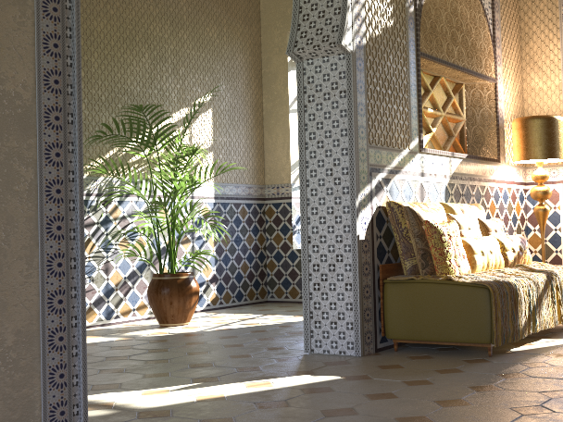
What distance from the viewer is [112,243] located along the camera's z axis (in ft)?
40.8

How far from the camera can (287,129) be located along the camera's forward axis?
15.1 meters

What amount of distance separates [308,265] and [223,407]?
108 inches

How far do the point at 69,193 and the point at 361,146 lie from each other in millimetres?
3721

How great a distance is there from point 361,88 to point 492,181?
354 cm

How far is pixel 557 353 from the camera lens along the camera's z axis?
792 cm

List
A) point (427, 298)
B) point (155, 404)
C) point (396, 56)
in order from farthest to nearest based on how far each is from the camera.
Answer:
point (396, 56) > point (427, 298) > point (155, 404)

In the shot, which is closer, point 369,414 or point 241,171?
point 369,414

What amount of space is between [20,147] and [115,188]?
7326 mm

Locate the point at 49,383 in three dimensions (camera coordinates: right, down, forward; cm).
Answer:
(-145, 109, 533)

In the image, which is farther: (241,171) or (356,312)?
(241,171)

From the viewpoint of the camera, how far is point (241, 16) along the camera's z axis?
15.0 metres

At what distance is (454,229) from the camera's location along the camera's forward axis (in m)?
8.59

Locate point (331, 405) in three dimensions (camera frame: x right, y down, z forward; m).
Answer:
(0.37, 1.43, 6.03)

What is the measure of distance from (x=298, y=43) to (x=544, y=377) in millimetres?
4175

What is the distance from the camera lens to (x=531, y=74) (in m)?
12.3

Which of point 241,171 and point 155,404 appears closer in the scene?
point 155,404

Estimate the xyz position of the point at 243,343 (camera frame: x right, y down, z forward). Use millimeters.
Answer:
(-441, 1550, 9664)

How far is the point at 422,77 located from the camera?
10217 mm

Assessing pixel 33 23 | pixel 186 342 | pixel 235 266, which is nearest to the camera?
pixel 33 23

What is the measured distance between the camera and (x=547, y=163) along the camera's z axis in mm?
12109

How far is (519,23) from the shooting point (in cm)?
1236

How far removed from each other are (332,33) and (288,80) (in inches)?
266
